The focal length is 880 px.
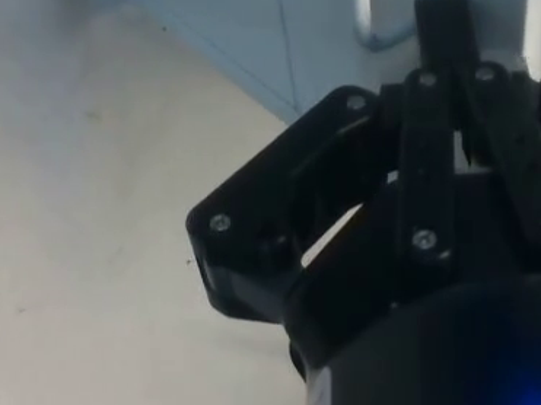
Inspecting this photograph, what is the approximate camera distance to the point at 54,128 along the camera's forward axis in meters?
0.57

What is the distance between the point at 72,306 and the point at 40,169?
0.13 meters

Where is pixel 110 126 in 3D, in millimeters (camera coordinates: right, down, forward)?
(-106, -51, 596)

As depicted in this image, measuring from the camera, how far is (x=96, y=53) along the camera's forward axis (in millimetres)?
557

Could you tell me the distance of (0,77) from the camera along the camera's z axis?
528 millimetres

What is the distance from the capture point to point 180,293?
2.425 feet

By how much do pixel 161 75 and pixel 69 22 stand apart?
0.267ft

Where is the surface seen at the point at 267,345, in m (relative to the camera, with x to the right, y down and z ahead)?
(-0.002, 0.139, 0.865)

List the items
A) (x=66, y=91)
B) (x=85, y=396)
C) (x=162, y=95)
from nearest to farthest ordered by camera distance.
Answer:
(x=66, y=91) → (x=162, y=95) → (x=85, y=396)

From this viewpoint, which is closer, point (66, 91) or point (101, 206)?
point (66, 91)

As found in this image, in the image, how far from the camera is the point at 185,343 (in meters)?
0.78

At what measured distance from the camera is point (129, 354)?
29.24 inches

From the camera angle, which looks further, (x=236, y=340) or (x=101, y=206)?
(x=236, y=340)

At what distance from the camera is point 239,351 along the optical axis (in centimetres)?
84.1

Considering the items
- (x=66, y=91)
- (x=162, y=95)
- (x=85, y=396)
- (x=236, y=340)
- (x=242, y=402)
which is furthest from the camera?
(x=242, y=402)

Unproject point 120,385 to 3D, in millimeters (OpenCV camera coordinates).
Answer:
(-124, 152, 759)

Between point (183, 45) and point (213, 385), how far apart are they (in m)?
0.37

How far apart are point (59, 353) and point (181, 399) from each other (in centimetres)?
16.8

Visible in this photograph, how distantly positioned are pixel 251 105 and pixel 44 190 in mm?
164

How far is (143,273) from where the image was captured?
2.287 ft

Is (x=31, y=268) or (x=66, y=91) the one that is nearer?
(x=66, y=91)

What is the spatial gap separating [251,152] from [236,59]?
0.787 ft

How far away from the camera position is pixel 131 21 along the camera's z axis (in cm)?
55.9
